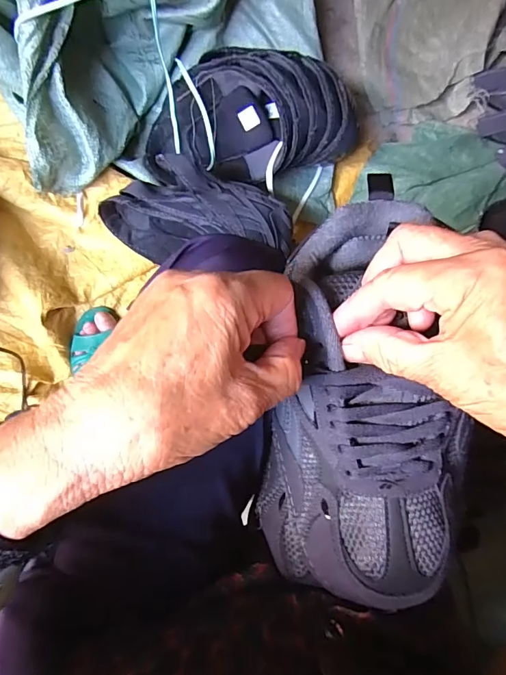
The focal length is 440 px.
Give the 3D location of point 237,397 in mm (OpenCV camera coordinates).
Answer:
(-6, 25, 181)

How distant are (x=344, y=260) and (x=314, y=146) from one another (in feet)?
1.441

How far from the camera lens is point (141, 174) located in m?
0.673

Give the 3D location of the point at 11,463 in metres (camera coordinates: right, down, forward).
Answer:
(-0.087, 0.045, 0.157)

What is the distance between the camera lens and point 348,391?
235 mm

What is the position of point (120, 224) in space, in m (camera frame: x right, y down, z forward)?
(-0.204, -0.173, 0.673)

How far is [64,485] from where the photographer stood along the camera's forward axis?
15.6 cm

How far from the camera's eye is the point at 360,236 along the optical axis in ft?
0.881

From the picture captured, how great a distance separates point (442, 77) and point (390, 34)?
0.128 m

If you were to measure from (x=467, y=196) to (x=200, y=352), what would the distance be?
2.437 feet

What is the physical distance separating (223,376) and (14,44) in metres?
0.624

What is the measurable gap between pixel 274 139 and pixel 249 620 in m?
0.638

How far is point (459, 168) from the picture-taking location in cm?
79.1

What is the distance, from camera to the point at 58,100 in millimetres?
591

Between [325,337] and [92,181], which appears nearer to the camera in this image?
[325,337]

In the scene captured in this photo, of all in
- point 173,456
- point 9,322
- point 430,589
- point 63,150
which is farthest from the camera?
point 9,322

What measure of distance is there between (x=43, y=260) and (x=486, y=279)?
662 mm

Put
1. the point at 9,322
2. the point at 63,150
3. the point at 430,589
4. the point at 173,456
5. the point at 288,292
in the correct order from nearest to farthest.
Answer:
the point at 173,456 → the point at 288,292 → the point at 430,589 → the point at 63,150 → the point at 9,322

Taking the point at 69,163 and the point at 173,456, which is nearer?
the point at 173,456

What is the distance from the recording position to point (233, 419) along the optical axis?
181mm

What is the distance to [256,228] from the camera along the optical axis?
1.931 feet

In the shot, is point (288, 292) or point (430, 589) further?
point (430, 589)

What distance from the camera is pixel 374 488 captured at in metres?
0.245
